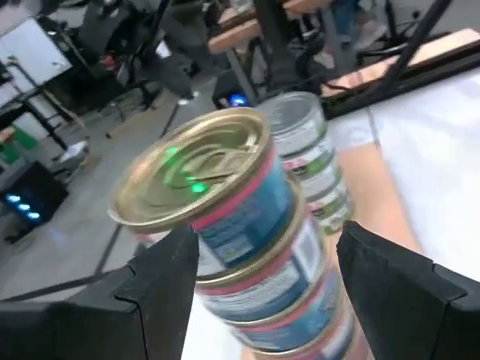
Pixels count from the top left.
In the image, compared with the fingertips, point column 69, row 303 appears lower.
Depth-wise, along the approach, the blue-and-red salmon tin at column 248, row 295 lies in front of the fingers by 1.4 in.
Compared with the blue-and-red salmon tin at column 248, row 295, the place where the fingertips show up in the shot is higher.
